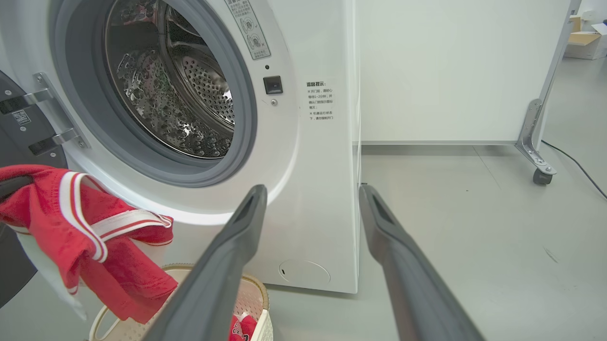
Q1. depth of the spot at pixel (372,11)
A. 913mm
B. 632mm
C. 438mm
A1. B.

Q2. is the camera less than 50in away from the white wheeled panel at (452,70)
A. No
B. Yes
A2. B.

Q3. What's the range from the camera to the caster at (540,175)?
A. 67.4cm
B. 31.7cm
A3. A.

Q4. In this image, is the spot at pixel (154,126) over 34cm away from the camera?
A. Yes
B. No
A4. A.

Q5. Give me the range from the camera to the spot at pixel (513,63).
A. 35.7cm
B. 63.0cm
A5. B.

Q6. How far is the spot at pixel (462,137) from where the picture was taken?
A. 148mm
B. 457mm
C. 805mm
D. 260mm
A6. C.

